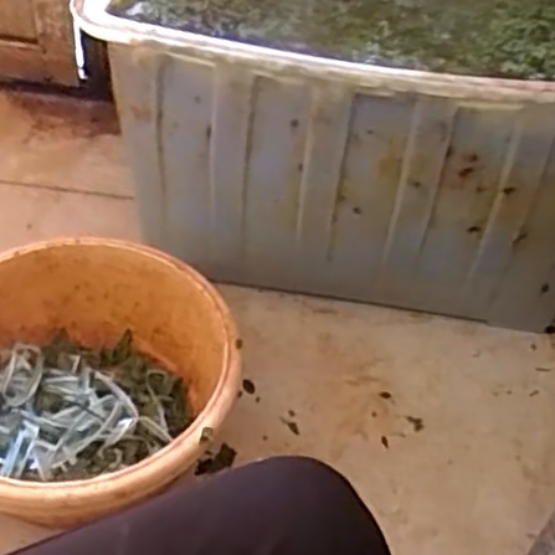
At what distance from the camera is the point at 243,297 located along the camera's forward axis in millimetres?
1282

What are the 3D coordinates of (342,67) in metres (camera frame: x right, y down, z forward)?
(0.071, -0.233, 0.886)

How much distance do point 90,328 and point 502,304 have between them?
626 mm

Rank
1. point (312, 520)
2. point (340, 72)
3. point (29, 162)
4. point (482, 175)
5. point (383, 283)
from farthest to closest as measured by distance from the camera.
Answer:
point (29, 162) → point (383, 283) → point (482, 175) → point (340, 72) → point (312, 520)

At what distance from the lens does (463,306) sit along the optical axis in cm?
124.6

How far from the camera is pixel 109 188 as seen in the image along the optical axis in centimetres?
145.8

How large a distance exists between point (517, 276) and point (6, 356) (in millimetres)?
728

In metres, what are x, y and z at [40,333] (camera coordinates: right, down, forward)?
(-0.337, 0.079, 1.122)

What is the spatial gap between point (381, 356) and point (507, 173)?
0.339 metres

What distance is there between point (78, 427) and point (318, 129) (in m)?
0.477

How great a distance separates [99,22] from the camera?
91.4cm

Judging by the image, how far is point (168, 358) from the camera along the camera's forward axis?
3.683 ft

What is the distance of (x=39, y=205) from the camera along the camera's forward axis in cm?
140.9

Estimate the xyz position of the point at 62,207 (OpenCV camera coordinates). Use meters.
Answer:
(-0.384, -0.125, 1.412)

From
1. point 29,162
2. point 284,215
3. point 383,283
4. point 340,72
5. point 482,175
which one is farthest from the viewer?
point 29,162

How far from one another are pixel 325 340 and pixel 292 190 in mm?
269

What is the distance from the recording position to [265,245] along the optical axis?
1.170m

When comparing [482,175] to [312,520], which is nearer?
[312,520]

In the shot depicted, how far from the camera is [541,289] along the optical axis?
1193mm

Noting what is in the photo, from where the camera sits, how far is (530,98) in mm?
897

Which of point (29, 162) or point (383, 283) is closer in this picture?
point (383, 283)

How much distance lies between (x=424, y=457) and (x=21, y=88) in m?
1.162

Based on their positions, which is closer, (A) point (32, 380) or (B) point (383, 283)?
(A) point (32, 380)
